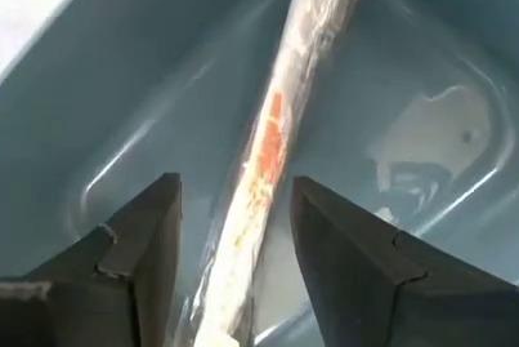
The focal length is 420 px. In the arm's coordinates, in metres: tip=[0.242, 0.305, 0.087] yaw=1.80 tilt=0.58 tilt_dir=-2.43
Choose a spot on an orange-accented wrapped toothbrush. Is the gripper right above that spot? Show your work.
Orange-accented wrapped toothbrush: at (285, 125)
Where the gripper would land: (265, 200)
Gap right in the picture: about 0.009 m
Gap up in the picture: about 0.027 m
Picture right, in the arm's axes = (cos(yaw), sin(yaw)) = (cos(1.80), sin(1.80)) = (-0.227, 0.974)
Picture up, in the arm's axes = (-sin(yaw), cos(yaw)) = (-0.974, -0.227)
Move = gap right * picture right + gap up * picture up = 0.009 * (-0.227, 0.974) + 0.027 * (-0.974, -0.227) = (-0.028, 0.003) m
New position = tip + move = (0.242, 0.305) + (-0.028, 0.003) = (0.214, 0.308) m
Length of the move = sqrt((-0.028)^2 + 0.003^2) = 0.028 m
Lined up (within 0.02 m)? 0.028 >= 0.02, so no
